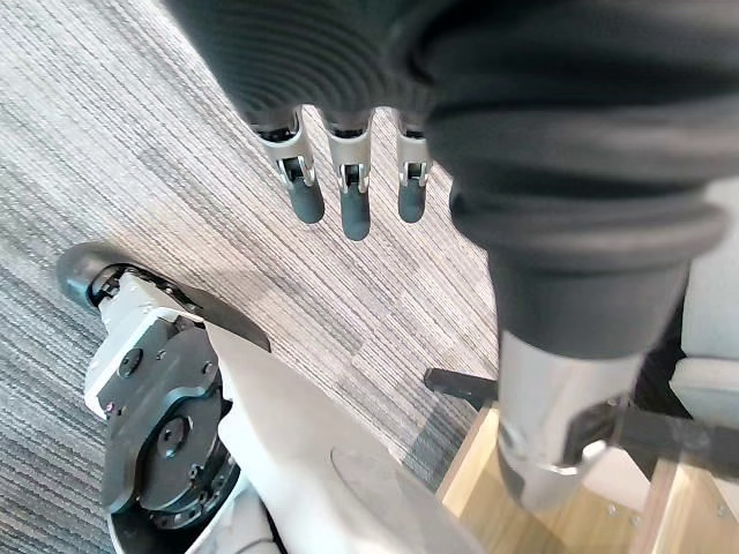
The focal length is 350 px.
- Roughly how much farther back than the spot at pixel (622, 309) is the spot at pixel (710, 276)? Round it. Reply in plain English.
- It's 18 inches deeper.
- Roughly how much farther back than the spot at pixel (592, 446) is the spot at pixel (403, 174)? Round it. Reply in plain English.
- It's 3 inches deeper.
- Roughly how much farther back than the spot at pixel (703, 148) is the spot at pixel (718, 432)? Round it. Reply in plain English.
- It's 7 inches deeper.
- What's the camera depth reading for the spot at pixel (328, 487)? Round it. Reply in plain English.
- 3 inches, roughly.
